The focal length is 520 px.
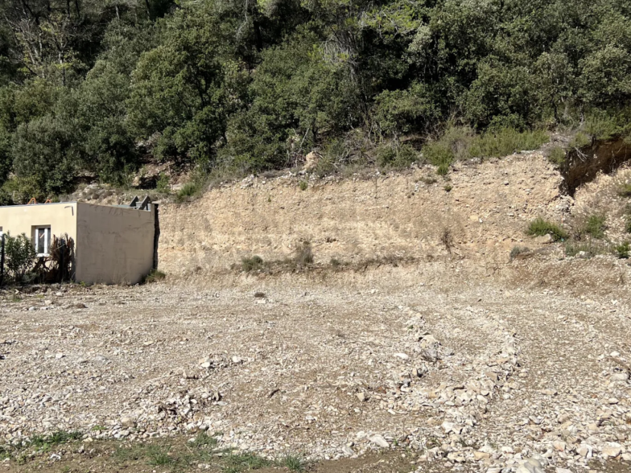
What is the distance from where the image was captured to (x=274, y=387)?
610 cm

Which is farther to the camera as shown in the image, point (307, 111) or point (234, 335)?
point (307, 111)

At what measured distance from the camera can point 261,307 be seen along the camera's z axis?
12500 mm

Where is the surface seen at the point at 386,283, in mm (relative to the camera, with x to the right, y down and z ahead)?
(2041, 1368, 15100)

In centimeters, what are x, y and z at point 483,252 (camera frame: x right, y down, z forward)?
(463, 47, 1463)

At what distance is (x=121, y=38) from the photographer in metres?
26.8

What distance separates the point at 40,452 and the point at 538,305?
10.1m

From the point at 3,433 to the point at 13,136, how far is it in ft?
74.2

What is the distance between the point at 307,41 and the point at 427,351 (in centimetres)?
1613

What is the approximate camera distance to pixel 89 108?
22.6m

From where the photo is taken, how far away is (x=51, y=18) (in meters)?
29.4

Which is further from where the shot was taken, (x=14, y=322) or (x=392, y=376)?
(x=14, y=322)

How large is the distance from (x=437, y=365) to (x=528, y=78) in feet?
38.0

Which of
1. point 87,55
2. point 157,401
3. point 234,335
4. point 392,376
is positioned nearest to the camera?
point 157,401

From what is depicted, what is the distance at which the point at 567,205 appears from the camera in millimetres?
14577

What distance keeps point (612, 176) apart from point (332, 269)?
27.9 feet

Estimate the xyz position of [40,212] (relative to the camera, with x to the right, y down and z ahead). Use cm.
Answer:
(-913, -78, 1688)

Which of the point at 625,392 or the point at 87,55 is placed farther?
the point at 87,55

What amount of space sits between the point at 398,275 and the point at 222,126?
9.80m

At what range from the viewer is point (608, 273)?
12.1m

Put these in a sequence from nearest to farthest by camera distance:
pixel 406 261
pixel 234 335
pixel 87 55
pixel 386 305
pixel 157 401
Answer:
pixel 157 401 → pixel 234 335 → pixel 386 305 → pixel 406 261 → pixel 87 55

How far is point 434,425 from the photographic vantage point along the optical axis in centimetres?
535

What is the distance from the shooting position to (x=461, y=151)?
612 inches
